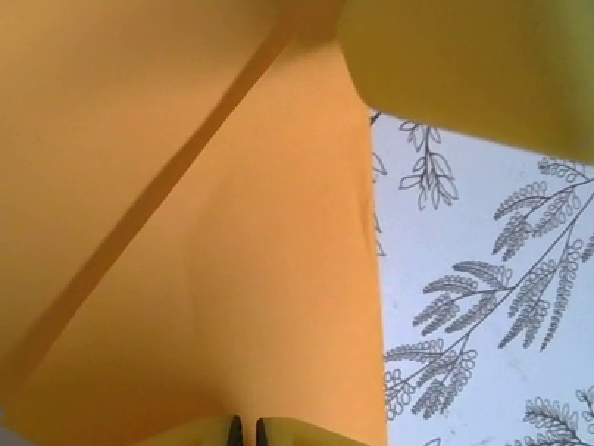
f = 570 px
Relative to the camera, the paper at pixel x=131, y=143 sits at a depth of 9.4 centimetres.
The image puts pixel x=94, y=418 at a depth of 9.0 centimetres.
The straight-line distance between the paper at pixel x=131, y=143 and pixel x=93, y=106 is 0.8 centimetres.
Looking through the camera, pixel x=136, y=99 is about 9.4 centimetres away.
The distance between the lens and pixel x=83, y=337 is 8.9 centimetres.
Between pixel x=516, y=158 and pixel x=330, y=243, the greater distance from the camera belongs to pixel x=516, y=158.
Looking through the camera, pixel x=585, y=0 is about 5.3 centimetres away.
